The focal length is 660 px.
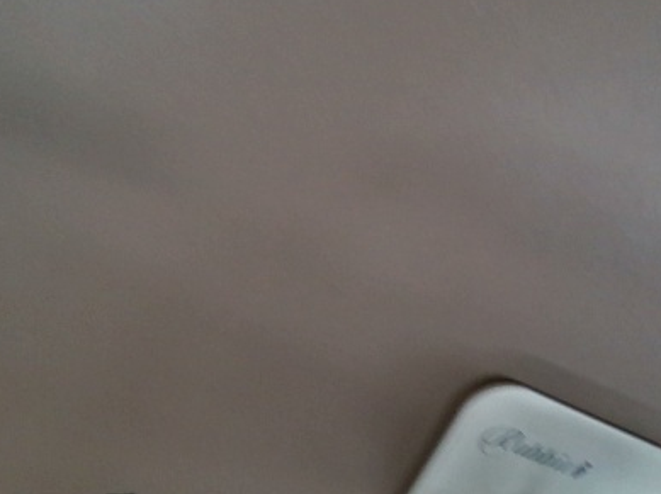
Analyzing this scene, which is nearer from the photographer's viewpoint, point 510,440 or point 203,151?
point 203,151

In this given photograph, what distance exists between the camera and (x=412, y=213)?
0.412 metres

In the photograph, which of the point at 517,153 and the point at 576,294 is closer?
the point at 517,153

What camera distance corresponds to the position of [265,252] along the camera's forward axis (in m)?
0.418

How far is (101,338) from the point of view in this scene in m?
0.433

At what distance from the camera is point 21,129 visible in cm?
39.7

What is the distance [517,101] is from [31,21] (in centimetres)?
28.0

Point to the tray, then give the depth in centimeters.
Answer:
[643,479], 46.5 centimeters

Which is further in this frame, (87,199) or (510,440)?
(510,440)

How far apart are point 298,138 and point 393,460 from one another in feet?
0.771

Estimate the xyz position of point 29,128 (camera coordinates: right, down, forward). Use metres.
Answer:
(-0.174, -0.068, 0.397)

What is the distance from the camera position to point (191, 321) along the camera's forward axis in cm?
43.0

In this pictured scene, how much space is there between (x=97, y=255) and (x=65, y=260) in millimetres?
20

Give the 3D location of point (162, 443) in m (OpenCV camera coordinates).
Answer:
(-0.116, 0.136, 0.455)

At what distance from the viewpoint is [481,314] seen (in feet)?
1.413

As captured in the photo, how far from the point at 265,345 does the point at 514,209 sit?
18.3 centimetres

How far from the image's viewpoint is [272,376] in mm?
442

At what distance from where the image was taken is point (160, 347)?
0.435 meters
